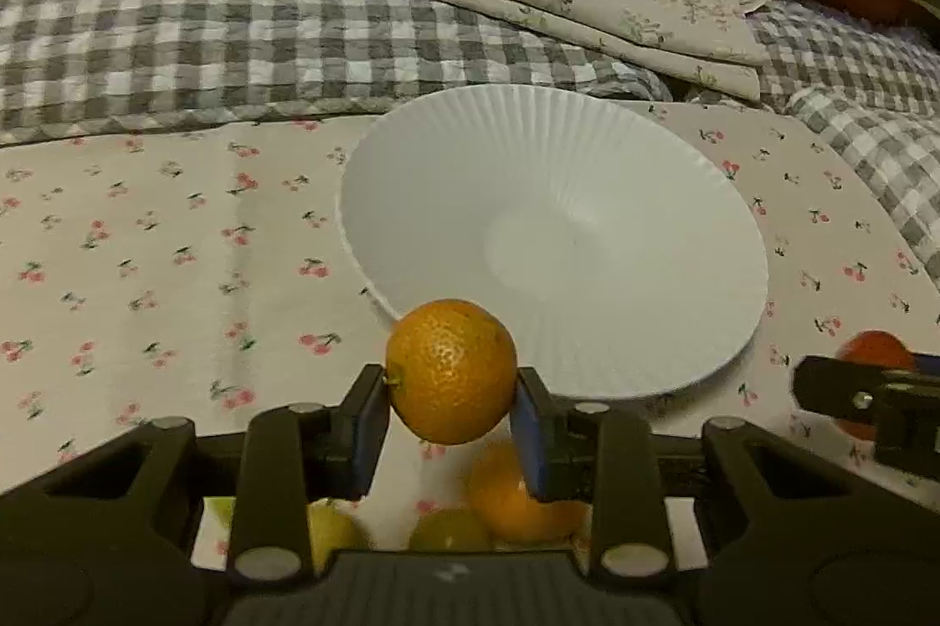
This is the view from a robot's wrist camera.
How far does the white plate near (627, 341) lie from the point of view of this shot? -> 26.7 centimeters.
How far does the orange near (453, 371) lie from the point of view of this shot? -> 13.9 centimeters.
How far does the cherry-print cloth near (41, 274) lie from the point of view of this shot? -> 27.1 centimeters.
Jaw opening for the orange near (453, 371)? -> 3.2 centimeters.
